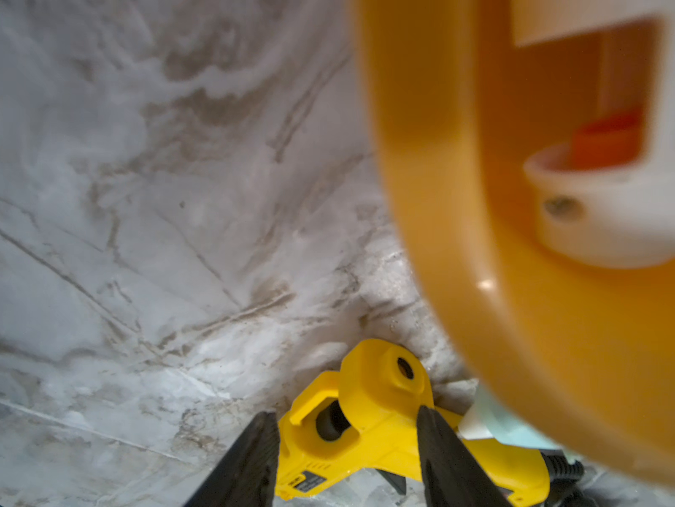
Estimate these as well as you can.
Input: Need depth of the yellow glue gun from the camera.
Output: 9.6 cm.
Input: Estimate how far the yellow glue gun sits to the left or right of the gripper tips.
Output: 0.3 cm to the right.
